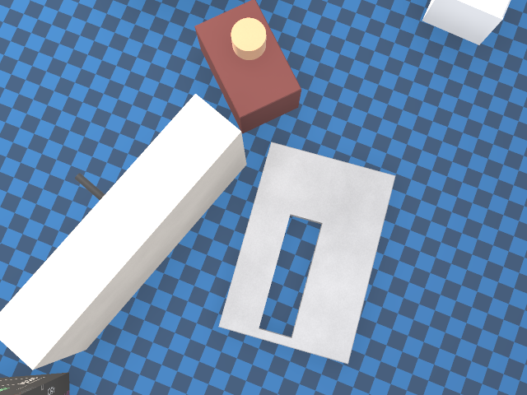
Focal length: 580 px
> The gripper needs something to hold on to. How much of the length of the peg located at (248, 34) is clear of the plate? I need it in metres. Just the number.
0.015
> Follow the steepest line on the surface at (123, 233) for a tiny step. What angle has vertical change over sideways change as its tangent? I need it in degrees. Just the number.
0
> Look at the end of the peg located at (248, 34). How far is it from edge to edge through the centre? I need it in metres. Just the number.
0.022
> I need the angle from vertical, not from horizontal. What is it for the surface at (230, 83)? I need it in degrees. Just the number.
90
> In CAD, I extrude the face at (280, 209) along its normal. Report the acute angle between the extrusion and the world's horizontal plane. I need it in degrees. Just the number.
90
